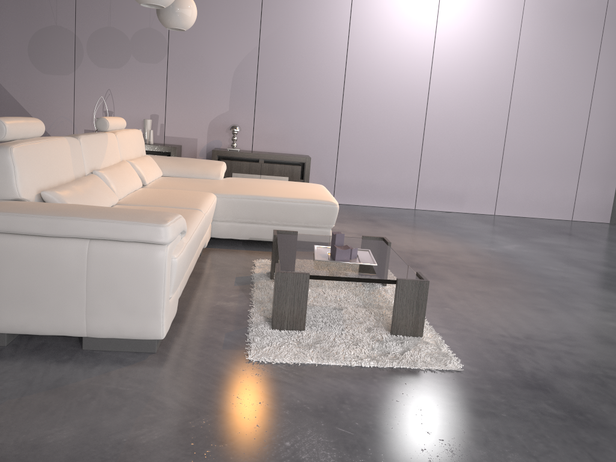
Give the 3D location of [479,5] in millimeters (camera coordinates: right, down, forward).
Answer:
(1967, -2279, 6103)

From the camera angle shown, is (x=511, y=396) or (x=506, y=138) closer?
(x=511, y=396)

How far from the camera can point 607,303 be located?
10.8ft

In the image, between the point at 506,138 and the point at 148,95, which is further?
the point at 506,138

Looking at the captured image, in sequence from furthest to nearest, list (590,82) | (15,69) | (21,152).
(590,82), (15,69), (21,152)

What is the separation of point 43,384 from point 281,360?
853 millimetres

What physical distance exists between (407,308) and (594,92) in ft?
17.2

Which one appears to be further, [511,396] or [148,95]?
[148,95]

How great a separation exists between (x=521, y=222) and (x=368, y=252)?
394cm

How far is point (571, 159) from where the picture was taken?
649cm

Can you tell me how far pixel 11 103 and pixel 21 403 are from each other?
5.12m

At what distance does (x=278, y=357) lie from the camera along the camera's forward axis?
2.12 meters

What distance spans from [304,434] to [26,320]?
3.76ft

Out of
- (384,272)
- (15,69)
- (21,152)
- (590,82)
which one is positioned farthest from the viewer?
(590,82)

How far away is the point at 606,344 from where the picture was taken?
261cm

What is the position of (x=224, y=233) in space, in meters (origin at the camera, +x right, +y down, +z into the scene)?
(-0.61, 0.21, 3.86)

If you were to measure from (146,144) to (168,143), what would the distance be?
1.44 feet

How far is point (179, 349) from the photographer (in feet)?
7.06

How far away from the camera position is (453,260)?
4059 millimetres

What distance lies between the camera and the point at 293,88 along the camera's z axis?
6.09 metres

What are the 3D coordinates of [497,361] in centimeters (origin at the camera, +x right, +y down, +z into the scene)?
(82, 68, 230)

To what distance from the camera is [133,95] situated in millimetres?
5966

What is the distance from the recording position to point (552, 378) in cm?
218
